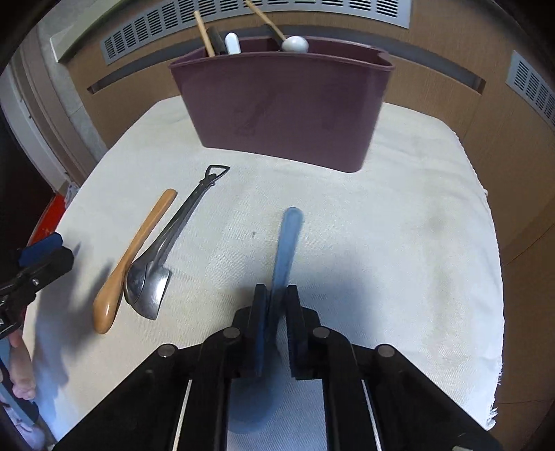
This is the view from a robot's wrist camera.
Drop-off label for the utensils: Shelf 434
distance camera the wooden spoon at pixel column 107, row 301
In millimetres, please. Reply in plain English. Approximately 124mm.
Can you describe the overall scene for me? Several kitchen utensils lie on a table covered with a pale cloth, and a dark container holding more utensils stands at the far side. Black gripper fingers reach in from the bottom of the view. Curved brown panels with vents are visible behind the table.
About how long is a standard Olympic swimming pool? A standard Olympic swimming pool is 50 metres long.
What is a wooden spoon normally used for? It is normally used for stirring or mixing food while cooking.
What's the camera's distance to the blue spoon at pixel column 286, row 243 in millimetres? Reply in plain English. I'd say 148mm.
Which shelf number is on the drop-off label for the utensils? The label says Shelf 434.
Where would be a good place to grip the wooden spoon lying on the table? By its thin handle
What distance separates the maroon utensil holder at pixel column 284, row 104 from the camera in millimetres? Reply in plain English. Around 141mm.
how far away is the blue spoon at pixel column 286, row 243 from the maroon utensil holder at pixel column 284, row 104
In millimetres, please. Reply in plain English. roughly 105mm
